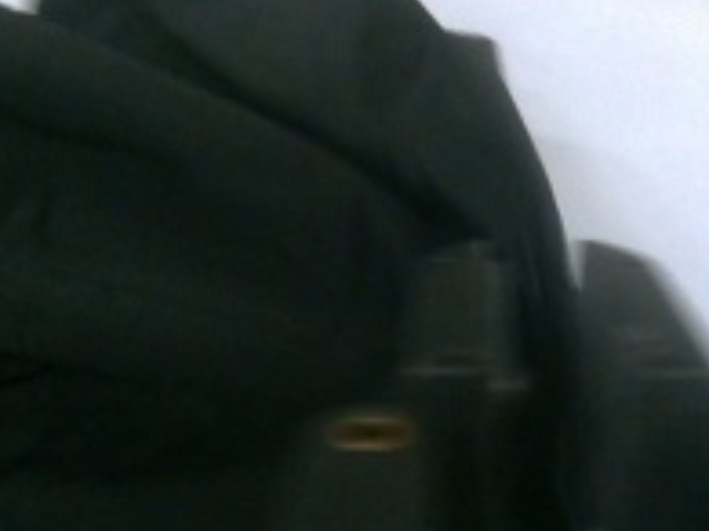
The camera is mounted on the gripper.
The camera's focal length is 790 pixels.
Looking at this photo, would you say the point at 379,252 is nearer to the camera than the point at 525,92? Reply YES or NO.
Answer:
YES
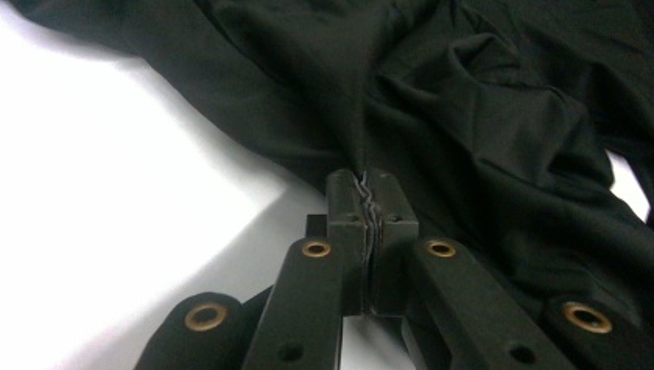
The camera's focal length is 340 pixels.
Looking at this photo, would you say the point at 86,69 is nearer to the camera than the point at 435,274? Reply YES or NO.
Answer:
NO
